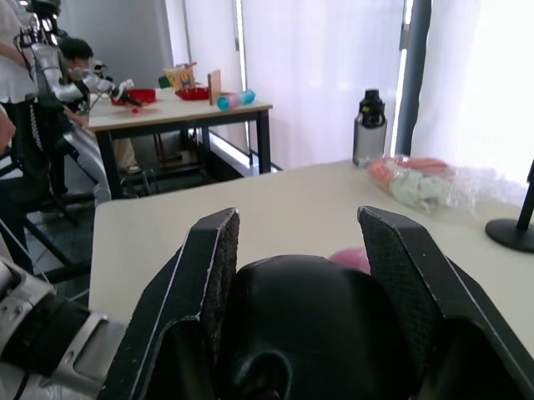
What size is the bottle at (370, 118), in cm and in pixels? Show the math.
Actual span: about 20.6 cm
Endpoints: (367, 165), (373, 89)
Span in pixels = sqrt((373 - 367)^2 + (165 - 89)^2) = 76 px
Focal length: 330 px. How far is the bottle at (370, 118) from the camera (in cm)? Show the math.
Distance = focal length * actual span / span in pixels = 330 * 20.6 / 76 = 89.4 cm
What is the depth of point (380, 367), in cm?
6.2
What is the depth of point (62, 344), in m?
0.273
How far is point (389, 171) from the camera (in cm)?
73.7
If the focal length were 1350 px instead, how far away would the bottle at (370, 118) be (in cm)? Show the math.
Distance = focal length * actual span / span in pixels = 1350 * 20.6 / 76 = 365.9 cm
